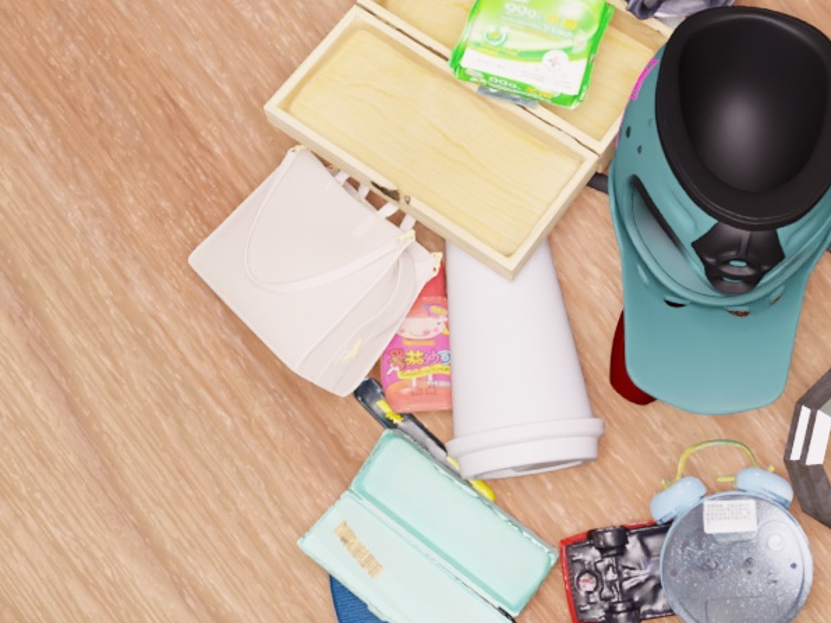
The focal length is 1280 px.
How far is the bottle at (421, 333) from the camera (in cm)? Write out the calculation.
Edges: (444, 265), (447, 411)
Actual span across the line of sight ≈ 12.6 cm
Span in the image = √((447 - 444)² + (411 - 265)²) = 146 px
Distance = focal length × actual span / span in the image = 1280 × 12.6 / 146 = 110.5 cm
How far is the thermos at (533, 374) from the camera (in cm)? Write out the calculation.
Edges: (541, 242), (545, 471)
Actual span across the line of sight ≈ 18.9 cm
Span in the image = √((545 - 541)² + (471 - 242)²) = 229 px
Distance = focal length × actual span / span in the image = 1280 × 18.9 / 229 = 105.6 cm
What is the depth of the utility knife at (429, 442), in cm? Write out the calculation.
Edges: (362, 381), (492, 502)
Actual span across the line of sight ≈ 15.6 cm
Span in the image = √((492 - 362)² + (502 - 381)²) = 178 px
Distance = focal length × actual span / span in the image = 1280 × 15.6 / 178 = 112.2 cm
